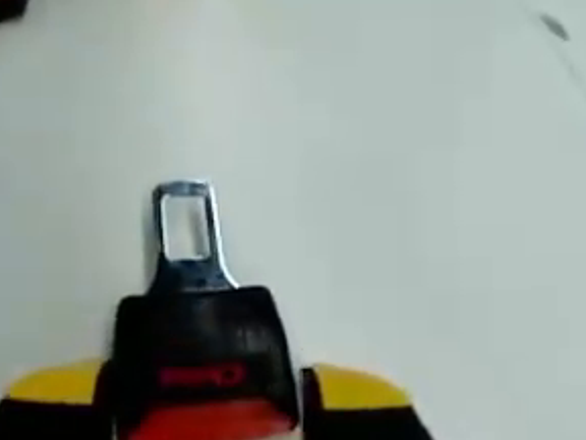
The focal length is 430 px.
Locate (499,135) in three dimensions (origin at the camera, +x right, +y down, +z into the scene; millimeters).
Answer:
(123, -45, 228)

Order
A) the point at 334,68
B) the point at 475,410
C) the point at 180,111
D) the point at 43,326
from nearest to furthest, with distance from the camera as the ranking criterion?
the point at 43,326, the point at 475,410, the point at 180,111, the point at 334,68

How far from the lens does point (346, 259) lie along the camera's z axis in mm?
166

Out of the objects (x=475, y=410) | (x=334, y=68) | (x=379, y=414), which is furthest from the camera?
(x=334, y=68)

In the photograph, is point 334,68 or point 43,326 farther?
point 334,68

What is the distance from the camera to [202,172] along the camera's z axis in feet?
0.55

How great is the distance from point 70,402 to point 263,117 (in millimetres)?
143

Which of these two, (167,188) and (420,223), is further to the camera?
(420,223)

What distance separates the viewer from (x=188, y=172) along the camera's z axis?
0.539 ft

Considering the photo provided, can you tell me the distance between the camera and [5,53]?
167mm

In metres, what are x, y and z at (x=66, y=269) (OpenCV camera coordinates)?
(-0.077, 0.019, 0.134)

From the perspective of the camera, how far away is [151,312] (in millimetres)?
119

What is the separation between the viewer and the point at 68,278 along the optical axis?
133 millimetres

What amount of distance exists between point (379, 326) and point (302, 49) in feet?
0.47

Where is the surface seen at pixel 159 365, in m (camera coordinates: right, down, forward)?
(-0.034, 0.039, 0.106)

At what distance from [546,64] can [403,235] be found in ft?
0.79

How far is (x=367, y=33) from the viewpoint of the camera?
238 mm

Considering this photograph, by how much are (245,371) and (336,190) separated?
9.2 centimetres

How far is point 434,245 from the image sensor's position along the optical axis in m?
0.18

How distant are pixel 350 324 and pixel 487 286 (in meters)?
0.07

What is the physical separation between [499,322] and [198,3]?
224 mm

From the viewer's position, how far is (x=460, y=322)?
0.17 metres
